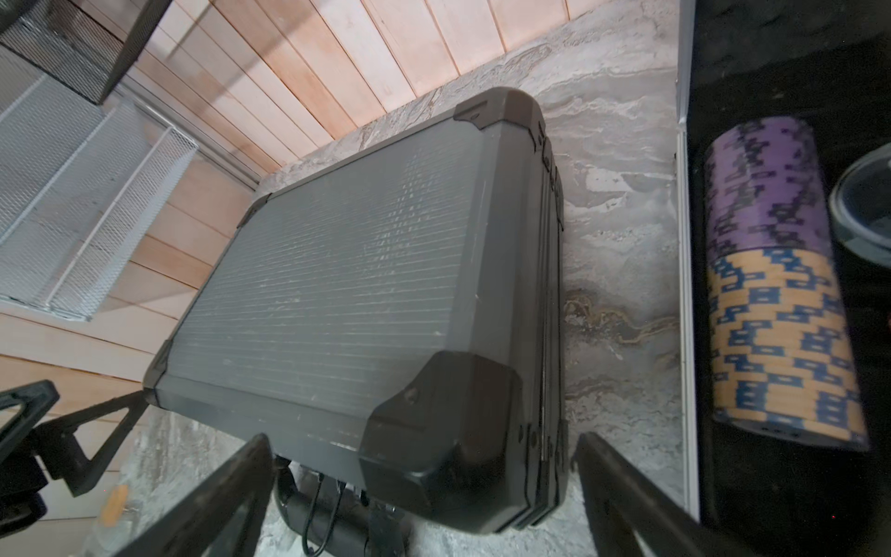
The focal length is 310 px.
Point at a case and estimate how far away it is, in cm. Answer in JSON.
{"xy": [338, 289], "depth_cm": 18.3}
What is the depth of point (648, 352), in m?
0.18
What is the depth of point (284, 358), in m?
0.18
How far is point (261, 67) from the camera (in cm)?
50.8
